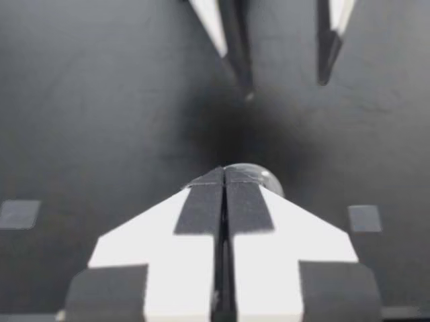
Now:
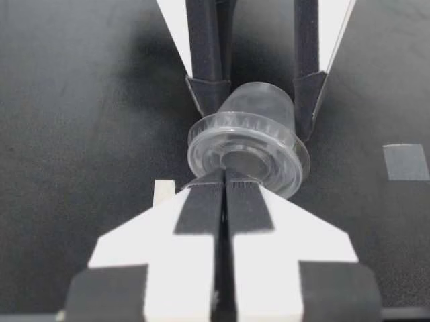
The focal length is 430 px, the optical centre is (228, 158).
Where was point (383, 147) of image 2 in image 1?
[348, 208]
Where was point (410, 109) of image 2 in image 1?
[368, 180]
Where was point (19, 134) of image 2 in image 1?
[97, 200]
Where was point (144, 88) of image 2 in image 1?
[181, 167]
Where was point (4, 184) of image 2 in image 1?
[89, 234]
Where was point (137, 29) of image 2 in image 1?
[175, 124]
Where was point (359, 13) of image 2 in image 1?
[333, 109]
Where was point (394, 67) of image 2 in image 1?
[358, 149]
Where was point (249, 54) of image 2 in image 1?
[255, 140]
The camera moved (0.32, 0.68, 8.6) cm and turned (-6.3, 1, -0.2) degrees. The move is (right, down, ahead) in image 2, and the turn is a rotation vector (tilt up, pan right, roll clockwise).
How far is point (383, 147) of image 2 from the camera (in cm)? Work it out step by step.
Same point in image 1: (348, 208)
Lens distortion: small
Corrected for the turn = (348, 208) rotated by (6.3, -1, 0.2) degrees = (339, 161)
Shift in x = 339 - 383 = -44 px
Pixels from centre = 339 - 228 = 111 px
Depth = (focal length × move right - pixels from centre × move ahead) / shift = (430 × 0.32 - 111 × 8.6) / (-44) = (137.6 - 954.6) / (-44) = -817 / (-44) = 18.6 cm
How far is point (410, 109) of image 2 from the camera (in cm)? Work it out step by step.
Same point in image 1: (368, 180)
Lens distortion: small
Corrected for the turn = (368, 180) rotated by (6.3, -1, 0.2) degrees = (360, 133)
Shift in x = 360 - 410 = -50 px
Pixels from centre = 360 - 228 = 132 px
Depth = (focal length × move right - pixels from centre × move ahead) / shift = (430 × 0.32 - 132 × 8.6) / (-50) = (137.6 - 1135.2) / (-50) = -997.6 / (-50) = 20.0 cm
